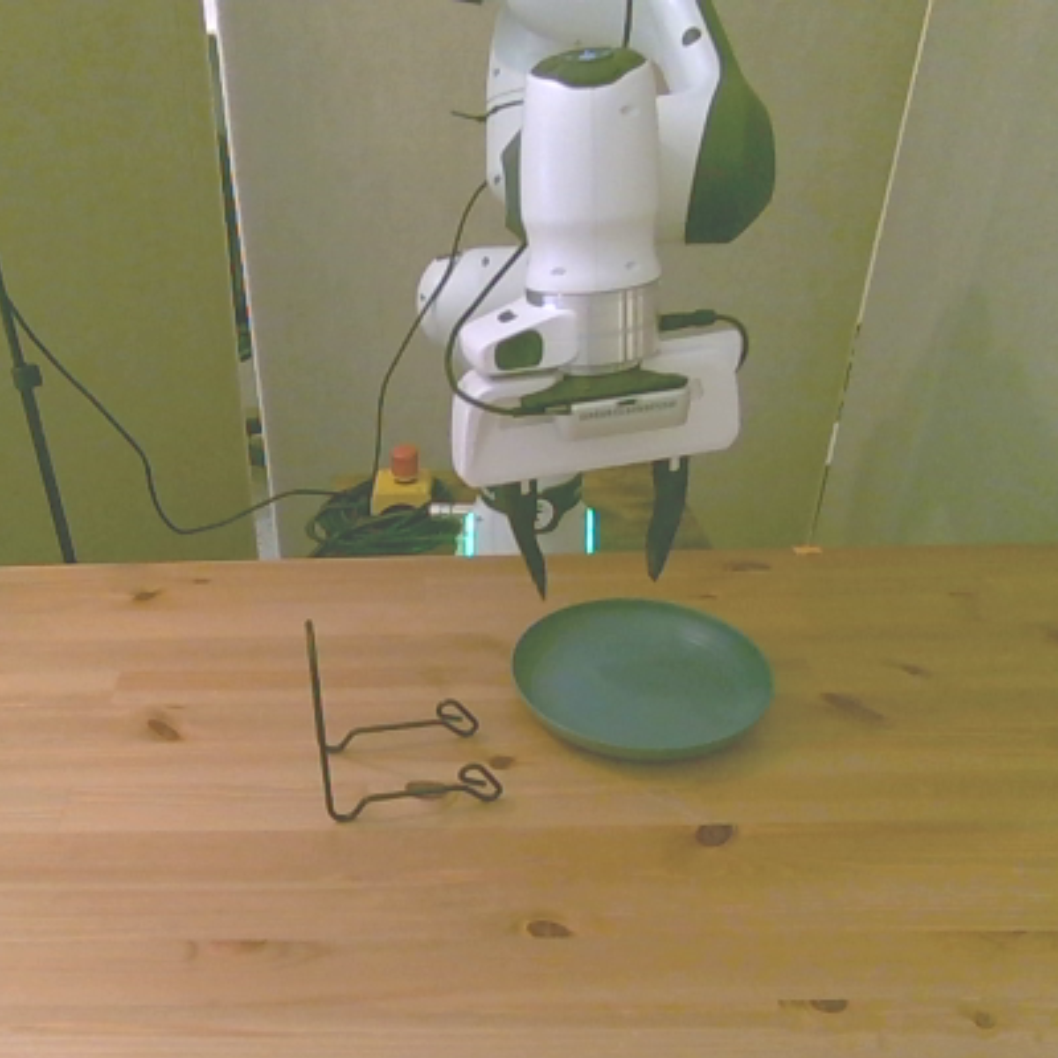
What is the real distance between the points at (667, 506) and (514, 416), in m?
0.14
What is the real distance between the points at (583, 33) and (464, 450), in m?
0.37
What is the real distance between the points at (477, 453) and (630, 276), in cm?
14.6
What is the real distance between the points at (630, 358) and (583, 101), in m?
0.15
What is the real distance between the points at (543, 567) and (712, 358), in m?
0.18
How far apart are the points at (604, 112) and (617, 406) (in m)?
0.18
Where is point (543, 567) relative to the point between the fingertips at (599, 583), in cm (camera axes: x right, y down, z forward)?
-4.6, -1.0, -2.4
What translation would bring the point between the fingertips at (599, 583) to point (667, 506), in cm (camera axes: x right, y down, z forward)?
4.2, -5.3, -3.5
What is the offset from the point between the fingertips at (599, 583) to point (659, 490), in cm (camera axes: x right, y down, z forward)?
3.4, -6.4, -4.2
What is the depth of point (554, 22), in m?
0.80
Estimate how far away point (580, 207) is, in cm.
61.7
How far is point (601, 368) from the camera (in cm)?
66.2
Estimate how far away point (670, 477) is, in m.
0.74
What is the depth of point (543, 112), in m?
0.61
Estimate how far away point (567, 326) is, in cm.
65.0
